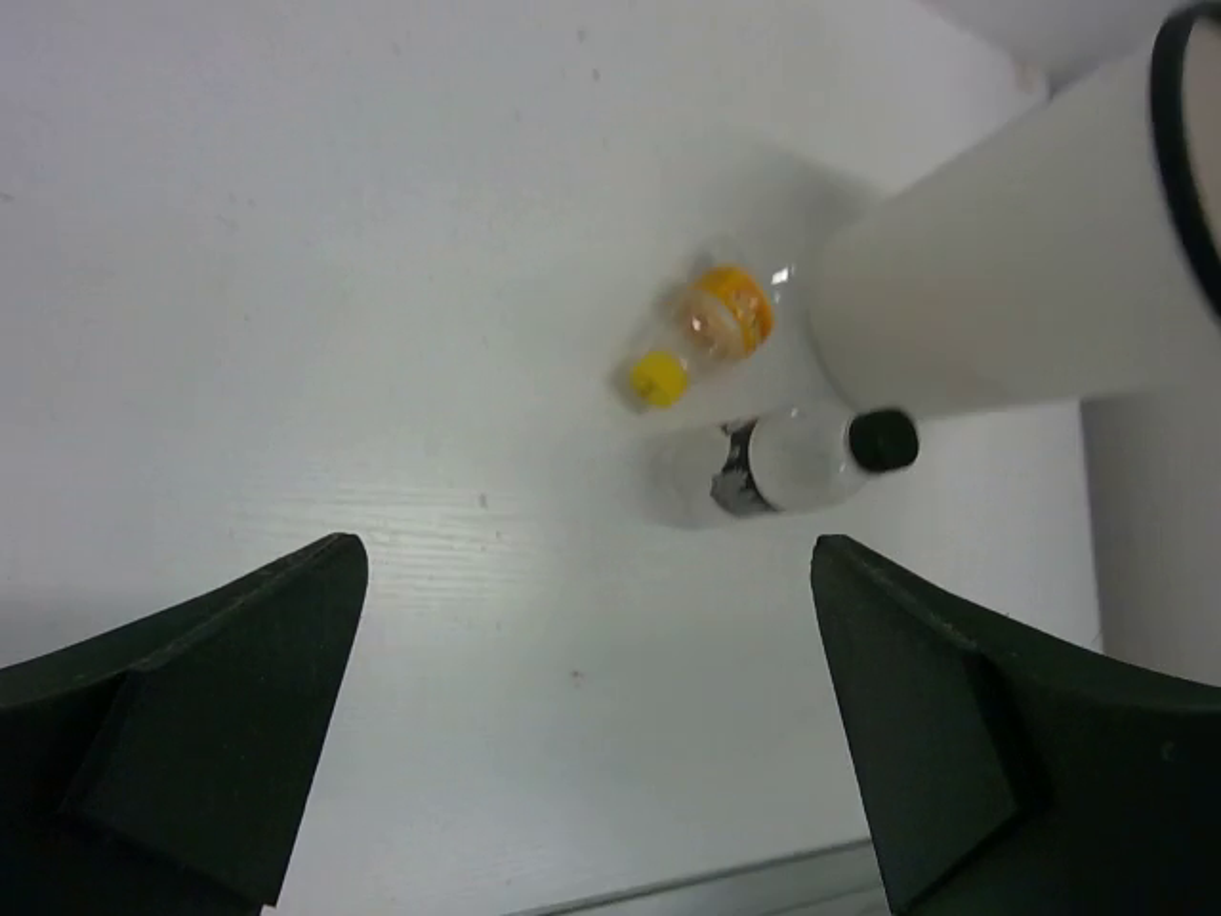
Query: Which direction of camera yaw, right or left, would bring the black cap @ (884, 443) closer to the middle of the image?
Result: Right
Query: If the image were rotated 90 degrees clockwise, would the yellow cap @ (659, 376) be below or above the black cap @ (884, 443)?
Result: Above
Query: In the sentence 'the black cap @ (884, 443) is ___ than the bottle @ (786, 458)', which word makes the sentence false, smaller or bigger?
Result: Bigger
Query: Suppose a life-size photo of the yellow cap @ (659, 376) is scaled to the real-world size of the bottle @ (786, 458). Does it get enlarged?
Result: Yes
